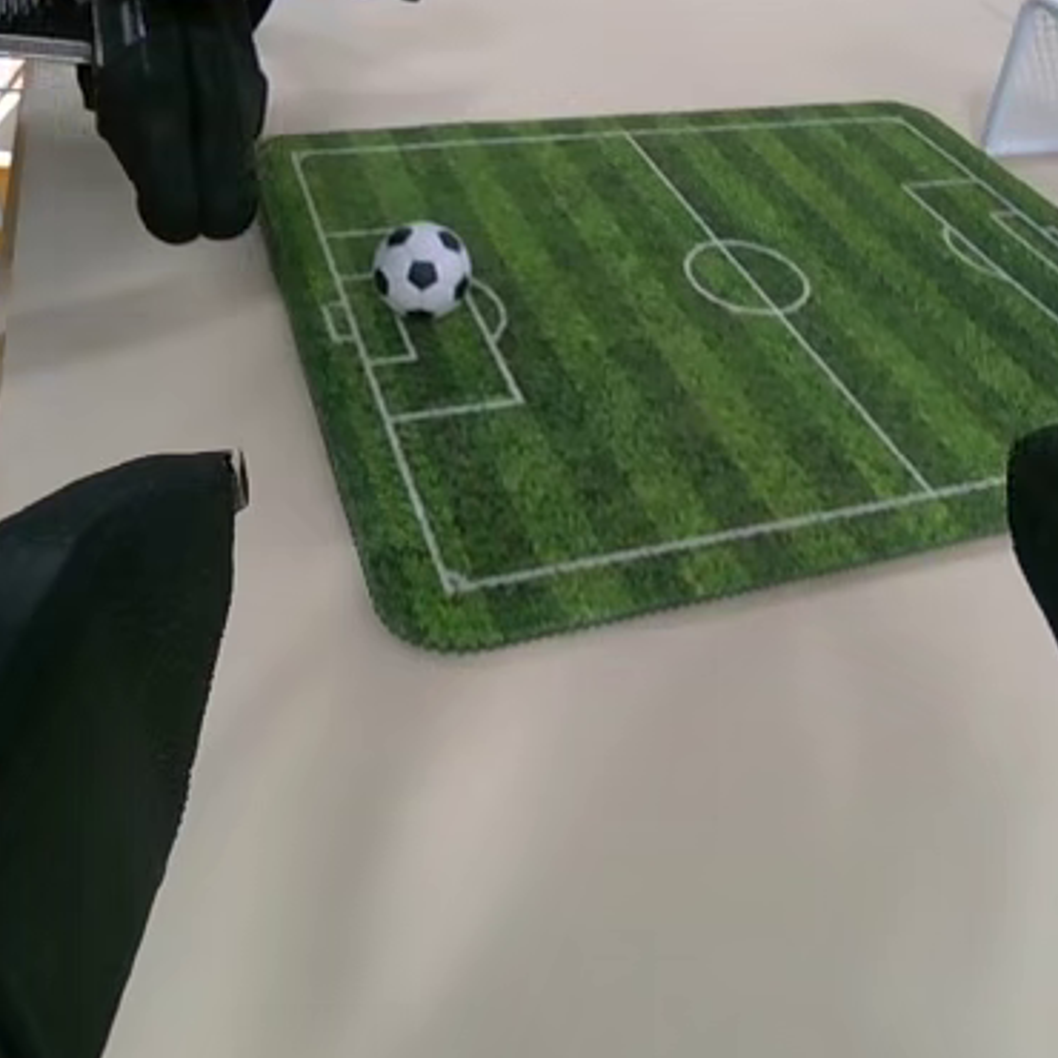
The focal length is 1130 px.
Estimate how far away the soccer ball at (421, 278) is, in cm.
26.4
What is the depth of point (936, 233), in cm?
34.0
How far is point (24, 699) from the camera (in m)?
0.063
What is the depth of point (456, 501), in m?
0.226
